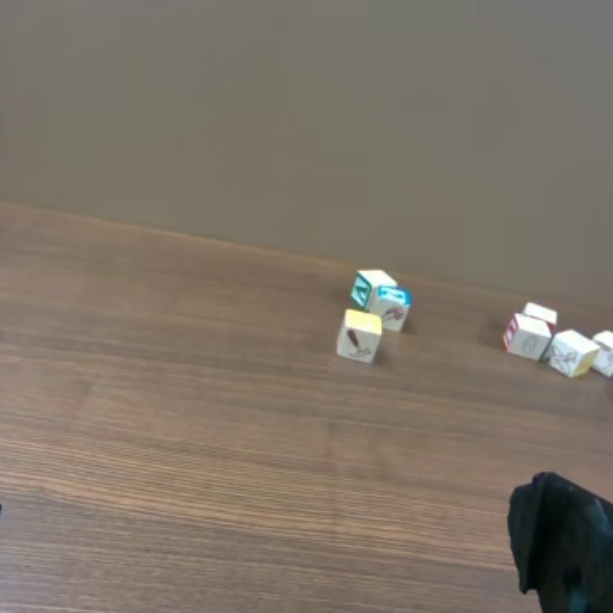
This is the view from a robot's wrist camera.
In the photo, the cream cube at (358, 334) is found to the right of the gripper.
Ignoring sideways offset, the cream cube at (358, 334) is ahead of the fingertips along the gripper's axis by 12.9 inches.
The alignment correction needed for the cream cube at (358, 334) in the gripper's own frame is 3.2 inches right and 5.8 inches down.
